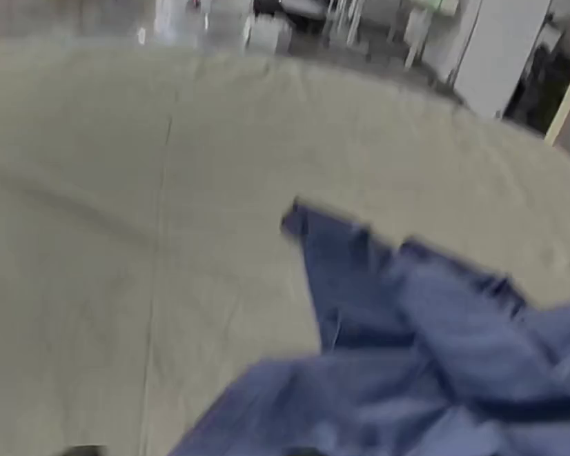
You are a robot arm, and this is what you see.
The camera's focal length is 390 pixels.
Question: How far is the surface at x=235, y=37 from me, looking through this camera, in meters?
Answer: 2.743

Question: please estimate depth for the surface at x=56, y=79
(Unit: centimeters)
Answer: 49.8

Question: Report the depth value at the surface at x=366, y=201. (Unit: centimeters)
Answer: 40.5

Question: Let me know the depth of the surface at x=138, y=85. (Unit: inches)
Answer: 20.4

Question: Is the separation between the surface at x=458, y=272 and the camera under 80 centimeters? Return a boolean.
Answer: true

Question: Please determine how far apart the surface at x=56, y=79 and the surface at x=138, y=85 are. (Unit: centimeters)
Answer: 13.2

